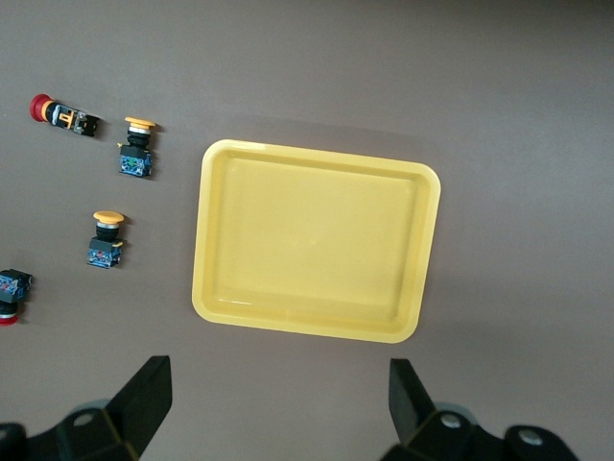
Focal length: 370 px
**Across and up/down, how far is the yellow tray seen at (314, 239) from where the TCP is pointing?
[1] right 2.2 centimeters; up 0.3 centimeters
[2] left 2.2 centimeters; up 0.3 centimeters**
1

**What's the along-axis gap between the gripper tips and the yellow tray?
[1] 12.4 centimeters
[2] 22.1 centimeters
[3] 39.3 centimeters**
3

